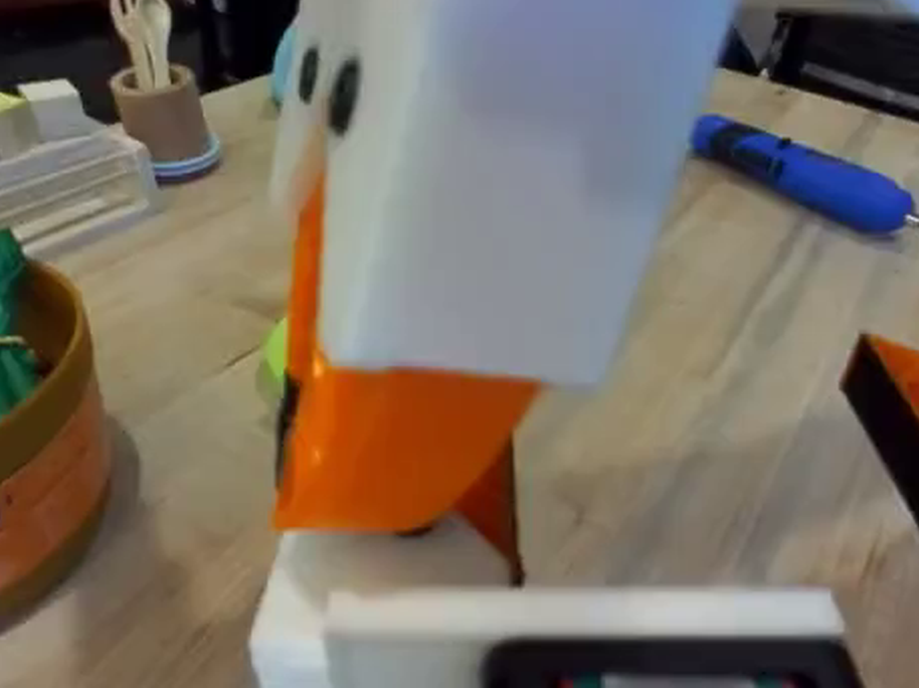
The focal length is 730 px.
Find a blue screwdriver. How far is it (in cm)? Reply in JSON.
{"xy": [833, 186], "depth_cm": 59.2}
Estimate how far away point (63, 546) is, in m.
0.29
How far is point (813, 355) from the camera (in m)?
0.47
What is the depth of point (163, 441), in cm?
36.4
